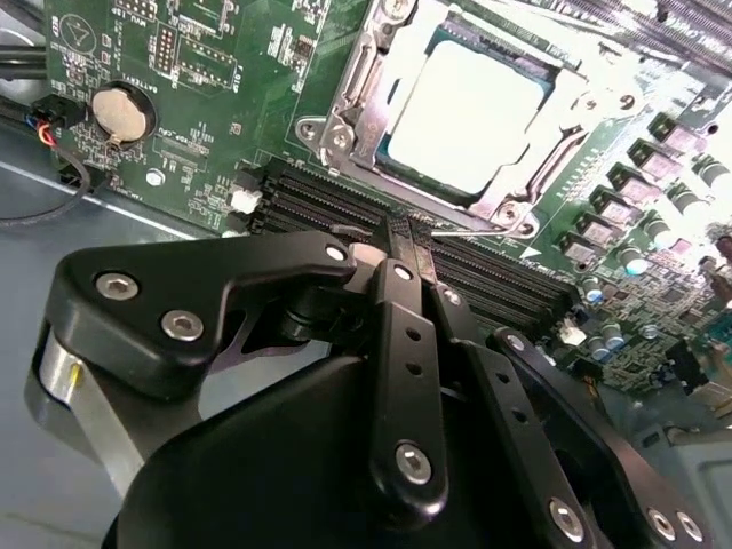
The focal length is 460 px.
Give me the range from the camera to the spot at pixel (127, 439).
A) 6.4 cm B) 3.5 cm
A
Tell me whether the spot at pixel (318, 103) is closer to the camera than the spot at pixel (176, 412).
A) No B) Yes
A
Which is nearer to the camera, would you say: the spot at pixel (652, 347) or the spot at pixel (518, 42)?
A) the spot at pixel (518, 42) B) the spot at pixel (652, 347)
A
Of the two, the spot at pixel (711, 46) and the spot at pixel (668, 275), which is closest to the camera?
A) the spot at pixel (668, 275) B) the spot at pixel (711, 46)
B
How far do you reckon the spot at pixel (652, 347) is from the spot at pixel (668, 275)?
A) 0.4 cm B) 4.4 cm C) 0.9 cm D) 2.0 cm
B
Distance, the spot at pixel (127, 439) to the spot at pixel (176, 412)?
0.8 cm.
